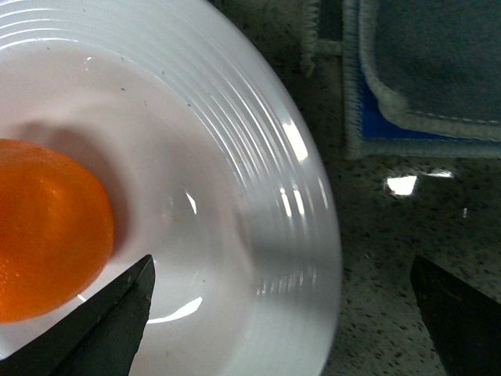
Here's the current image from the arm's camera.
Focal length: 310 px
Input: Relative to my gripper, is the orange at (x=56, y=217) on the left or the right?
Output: Left
